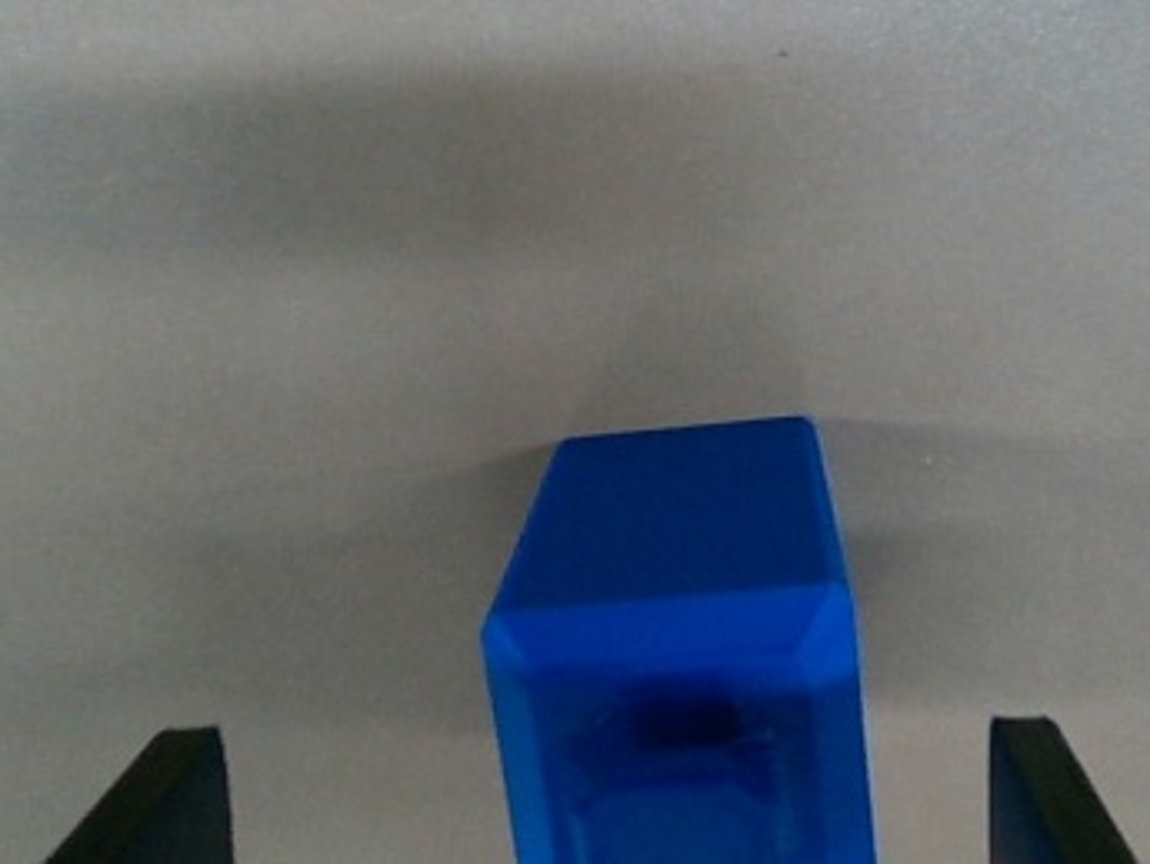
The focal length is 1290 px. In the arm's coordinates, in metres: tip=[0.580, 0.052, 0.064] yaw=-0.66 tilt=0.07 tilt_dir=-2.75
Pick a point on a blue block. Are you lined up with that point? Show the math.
Blue block: pixel (678, 672)
Spot straight below the gripper: (624, 696)
Offset right in the image ≈ 0.006 m
Offset up in the image ≈ 0.004 m
Image right, in the arm's axes = (cos(yaw), sin(yaw)) = (cos(-0.66), sin(-0.66)) = (0.790, -0.613)
Image up, in the arm's axes = (-sin(yaw), cos(yaw)) = (0.613, 0.790)
Move = offset right · image right + offset up · image up = 0.006 · (0.790, -0.613) + 0.004 · (0.613, 0.790) = (0.007, -0.001) m
New position = tip + move = (0.580, 0.052) + (0.007, -0.001) = (0.587, 0.051) m
Length of the move = √(0.007² + (-0.001)²) = 0.007 m
Lined up (within 0.02 m)? 0.007 < 0.02, so yes
